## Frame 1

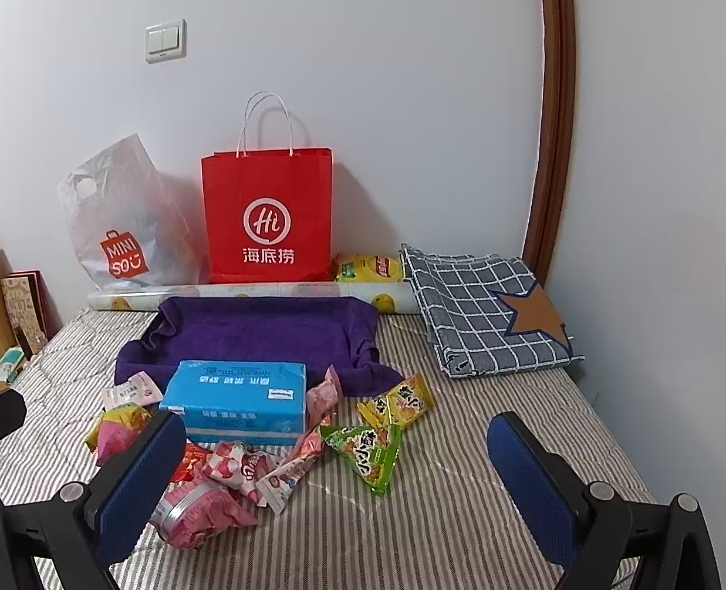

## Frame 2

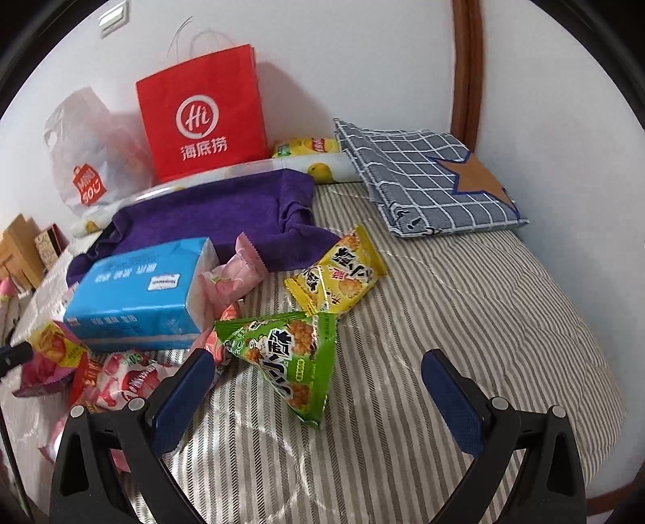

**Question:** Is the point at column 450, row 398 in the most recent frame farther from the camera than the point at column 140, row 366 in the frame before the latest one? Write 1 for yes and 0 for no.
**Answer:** 0

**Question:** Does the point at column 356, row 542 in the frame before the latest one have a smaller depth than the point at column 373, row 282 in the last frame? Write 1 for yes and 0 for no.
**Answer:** 0

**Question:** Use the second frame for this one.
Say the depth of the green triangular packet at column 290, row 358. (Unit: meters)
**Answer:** 0.132

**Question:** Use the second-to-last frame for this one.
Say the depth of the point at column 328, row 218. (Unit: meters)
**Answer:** 0.612

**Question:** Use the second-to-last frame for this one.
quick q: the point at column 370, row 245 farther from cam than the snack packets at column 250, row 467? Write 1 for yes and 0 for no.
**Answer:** 1

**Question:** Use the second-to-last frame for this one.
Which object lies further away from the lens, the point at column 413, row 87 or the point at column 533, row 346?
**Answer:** point at column 413, row 87

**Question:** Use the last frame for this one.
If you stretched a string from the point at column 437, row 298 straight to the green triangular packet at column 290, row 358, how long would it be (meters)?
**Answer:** 0.153

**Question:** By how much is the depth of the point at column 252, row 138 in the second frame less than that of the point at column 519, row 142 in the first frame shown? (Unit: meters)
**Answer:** 0.306

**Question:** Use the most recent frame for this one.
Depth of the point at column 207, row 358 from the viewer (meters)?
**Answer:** 0.097

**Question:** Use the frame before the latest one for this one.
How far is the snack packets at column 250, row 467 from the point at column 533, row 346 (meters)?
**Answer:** 0.447

